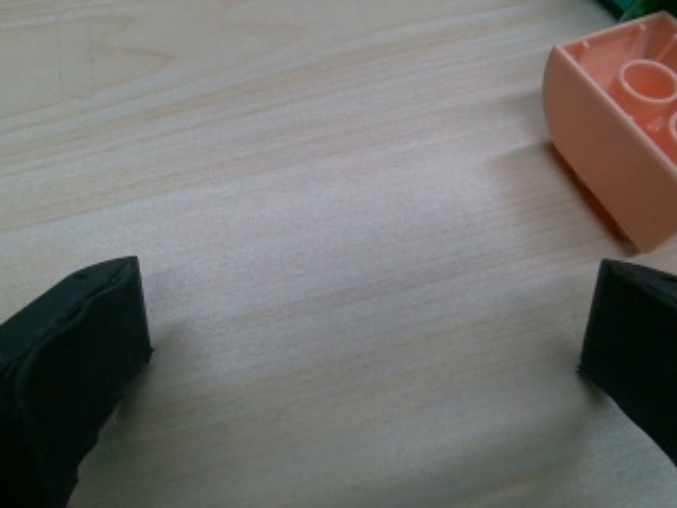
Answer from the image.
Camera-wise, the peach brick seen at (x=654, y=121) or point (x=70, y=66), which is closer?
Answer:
The peach brick seen at (x=654, y=121) is closer to the camera.
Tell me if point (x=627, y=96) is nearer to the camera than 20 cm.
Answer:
Yes
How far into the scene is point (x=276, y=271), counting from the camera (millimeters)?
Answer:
I'd estimate 106 mm.
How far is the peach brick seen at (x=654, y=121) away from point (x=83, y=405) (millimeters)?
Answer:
About 124 mm apart.
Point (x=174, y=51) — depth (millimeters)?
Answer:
Roughly 137 mm from the viewpoint.
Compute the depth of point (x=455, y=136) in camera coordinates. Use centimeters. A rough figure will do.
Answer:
12 cm from the camera.
